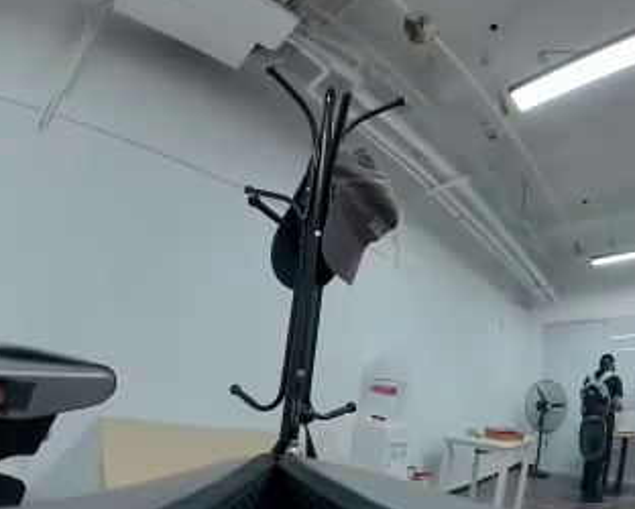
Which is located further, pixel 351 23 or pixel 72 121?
pixel 351 23

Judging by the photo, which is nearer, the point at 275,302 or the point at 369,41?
the point at 275,302

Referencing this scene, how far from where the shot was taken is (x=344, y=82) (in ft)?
6.30

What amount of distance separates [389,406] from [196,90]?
239.1 centimetres

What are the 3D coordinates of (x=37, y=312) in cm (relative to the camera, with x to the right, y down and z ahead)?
(-117.6, 20.5, 97.0)

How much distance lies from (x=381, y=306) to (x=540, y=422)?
369.1 cm

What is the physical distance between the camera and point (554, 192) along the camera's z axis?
353.0 centimetres

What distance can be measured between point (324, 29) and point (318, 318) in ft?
6.44

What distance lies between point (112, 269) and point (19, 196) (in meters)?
0.57

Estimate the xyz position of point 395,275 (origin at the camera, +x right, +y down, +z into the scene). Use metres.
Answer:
(0.653, 0.168, 2.540)

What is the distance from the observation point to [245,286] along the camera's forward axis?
65.27 inches

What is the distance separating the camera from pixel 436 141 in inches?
116.01

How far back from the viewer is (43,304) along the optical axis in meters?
1.00

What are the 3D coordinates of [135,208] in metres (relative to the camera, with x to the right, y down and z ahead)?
(-0.888, -0.251, 1.368)

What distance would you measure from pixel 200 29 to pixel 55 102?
0.87 m

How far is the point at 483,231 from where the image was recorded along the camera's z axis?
9.447 ft

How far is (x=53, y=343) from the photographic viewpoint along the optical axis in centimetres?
98.2

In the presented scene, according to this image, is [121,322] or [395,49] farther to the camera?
[395,49]

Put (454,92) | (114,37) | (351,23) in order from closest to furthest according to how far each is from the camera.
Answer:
(114,37)
(351,23)
(454,92)

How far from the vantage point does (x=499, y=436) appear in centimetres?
207.7

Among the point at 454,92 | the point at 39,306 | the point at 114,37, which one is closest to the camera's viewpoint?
the point at 39,306

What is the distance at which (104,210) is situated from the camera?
4.155ft

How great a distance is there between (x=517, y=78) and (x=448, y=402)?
2920mm
